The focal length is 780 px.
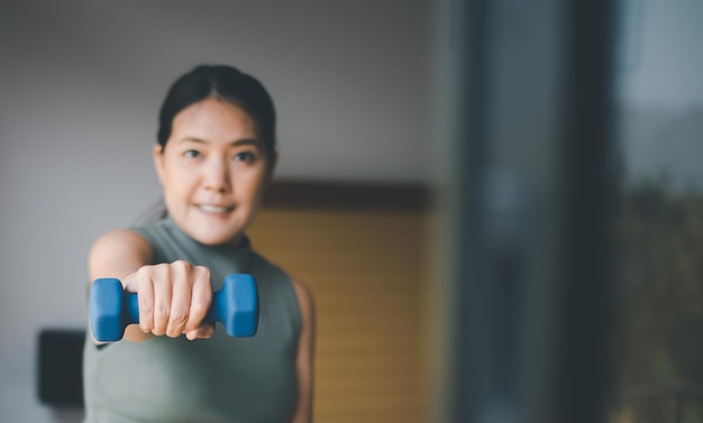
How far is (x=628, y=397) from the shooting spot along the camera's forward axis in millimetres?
359

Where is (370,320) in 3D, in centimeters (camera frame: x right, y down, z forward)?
(5, 29, 209)

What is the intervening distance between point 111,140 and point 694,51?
1367 millimetres

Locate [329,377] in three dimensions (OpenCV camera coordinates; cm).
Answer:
(-6, 44, 206)

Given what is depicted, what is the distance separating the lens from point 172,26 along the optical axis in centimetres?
162

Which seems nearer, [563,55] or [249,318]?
[563,55]

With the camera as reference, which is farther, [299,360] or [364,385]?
[364,385]

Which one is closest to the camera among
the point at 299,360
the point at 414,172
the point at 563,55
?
the point at 563,55

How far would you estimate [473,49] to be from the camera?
12.7 inches

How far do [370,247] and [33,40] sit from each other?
0.95 metres

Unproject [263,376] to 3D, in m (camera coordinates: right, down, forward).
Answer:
(-0.09, 0.17, 0.82)

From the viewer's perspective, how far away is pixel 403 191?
6.59 ft

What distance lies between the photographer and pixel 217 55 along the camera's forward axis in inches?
60.9

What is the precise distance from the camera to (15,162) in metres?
1.72

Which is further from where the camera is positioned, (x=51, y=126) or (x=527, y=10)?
(x=51, y=126)

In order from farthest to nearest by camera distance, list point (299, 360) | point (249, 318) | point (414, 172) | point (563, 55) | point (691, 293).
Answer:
point (414, 172) → point (299, 360) → point (249, 318) → point (691, 293) → point (563, 55)

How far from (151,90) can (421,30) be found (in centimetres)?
65

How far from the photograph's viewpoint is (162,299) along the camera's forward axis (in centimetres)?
58

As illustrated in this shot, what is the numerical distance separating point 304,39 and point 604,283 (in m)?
1.48

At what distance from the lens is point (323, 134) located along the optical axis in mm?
1876

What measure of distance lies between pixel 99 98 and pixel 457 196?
5.01ft

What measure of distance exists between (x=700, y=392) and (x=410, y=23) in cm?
142

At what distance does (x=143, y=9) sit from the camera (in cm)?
166
